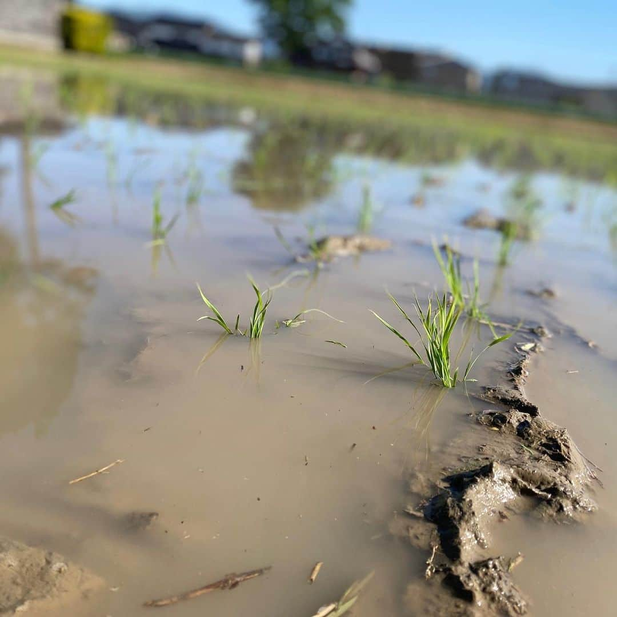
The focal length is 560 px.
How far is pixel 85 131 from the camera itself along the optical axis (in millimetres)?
4938

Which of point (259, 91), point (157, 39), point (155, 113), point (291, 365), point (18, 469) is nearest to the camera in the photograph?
point (18, 469)

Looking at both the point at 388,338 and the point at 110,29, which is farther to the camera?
the point at 110,29

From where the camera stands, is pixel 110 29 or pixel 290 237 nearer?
pixel 290 237

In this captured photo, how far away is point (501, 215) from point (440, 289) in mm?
2082

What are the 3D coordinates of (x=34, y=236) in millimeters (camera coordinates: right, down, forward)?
(-1046, -274, 2125)

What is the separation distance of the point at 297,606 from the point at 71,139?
4502mm

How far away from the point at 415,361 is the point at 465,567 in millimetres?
644

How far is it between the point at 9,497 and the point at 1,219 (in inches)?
65.2

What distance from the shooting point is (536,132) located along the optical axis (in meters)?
16.5

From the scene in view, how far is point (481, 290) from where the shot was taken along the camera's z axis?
211cm

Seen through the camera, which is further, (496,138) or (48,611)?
(496,138)

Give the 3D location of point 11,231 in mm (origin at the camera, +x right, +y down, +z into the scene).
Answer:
(-1142, -297, 2139)

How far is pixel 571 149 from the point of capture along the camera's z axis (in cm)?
1148

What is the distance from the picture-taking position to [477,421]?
1207mm

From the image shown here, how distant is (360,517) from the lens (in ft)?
3.07

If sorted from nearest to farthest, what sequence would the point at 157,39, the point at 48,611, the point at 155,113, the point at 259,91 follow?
the point at 48,611
the point at 155,113
the point at 259,91
the point at 157,39

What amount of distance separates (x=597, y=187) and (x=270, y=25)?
3733 cm

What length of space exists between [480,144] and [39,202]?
882 centimetres

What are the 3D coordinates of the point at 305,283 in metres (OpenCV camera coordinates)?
(-0.01, -0.09, 1.95)

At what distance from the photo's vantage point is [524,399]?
1282 millimetres

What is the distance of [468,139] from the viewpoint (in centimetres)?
1069

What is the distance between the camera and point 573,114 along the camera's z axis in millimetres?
21859
